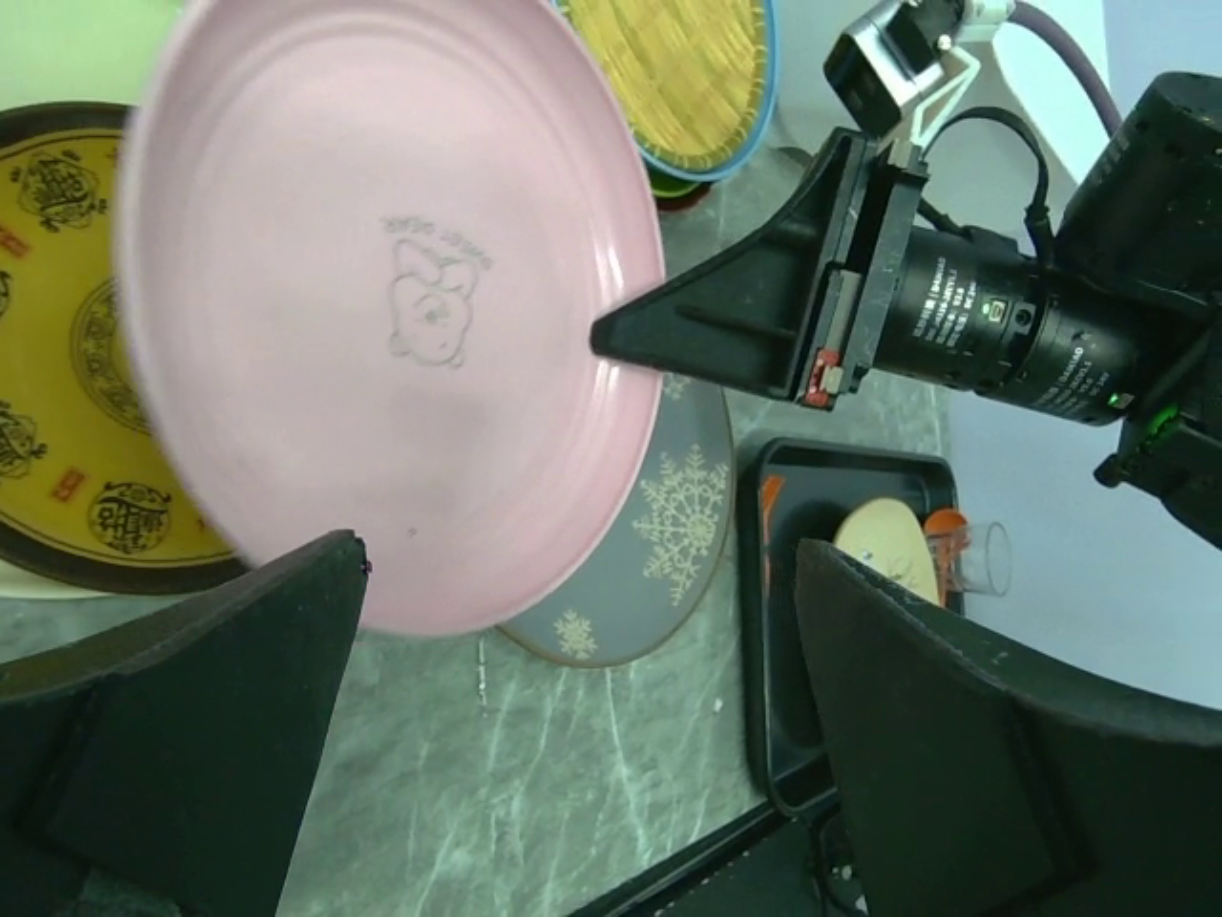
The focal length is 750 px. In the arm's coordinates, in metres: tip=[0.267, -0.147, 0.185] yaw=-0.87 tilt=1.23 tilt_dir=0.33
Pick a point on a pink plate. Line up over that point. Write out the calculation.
Pink plate: pixel (388, 209)
Going straight down, the gripper lands at: (246, 570)
Error right in the image ≈ -0.008 m (measured in the arm's xy plane; from this camera angle, the point appears right of the landing spot)
Error up in the image ≈ 0.099 m
Image right, in the arm's axes = (cos(yaw), sin(yaw)) = (cos(-0.87), sin(-0.87)) = (0.645, -0.764)
Image up, in the arm's axes = (-sin(yaw), cos(yaw)) = (0.764, 0.645)
Move = error right × image right + error up × image up = -0.008 × (0.645, -0.764) + 0.099 × (0.764, 0.645) = (0.070, 0.070) m
Target = tip + move = (0.267, -0.147) + (0.070, 0.070) = (0.337, -0.077) m
Length of the move = √(0.070² + 0.070²) = 0.099 m
Lined up to begin with (within 0.02 m)? 0.099 ≥ 0.02, so no
